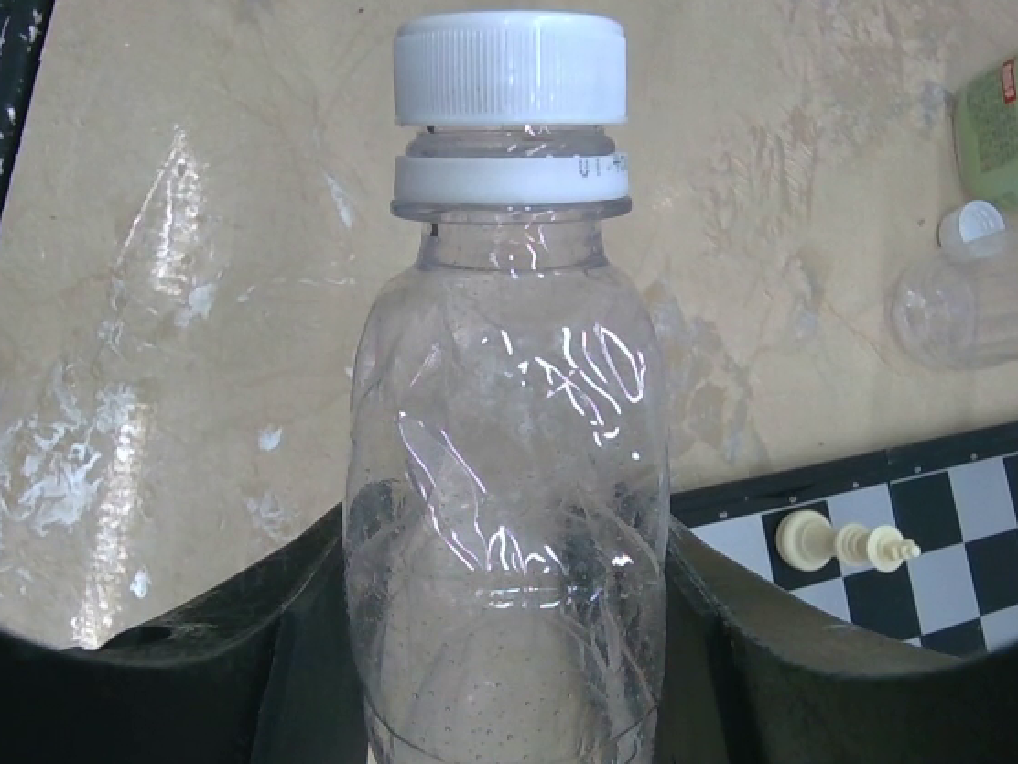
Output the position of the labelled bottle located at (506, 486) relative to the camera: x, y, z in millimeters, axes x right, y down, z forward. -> (-1, 8, 87)
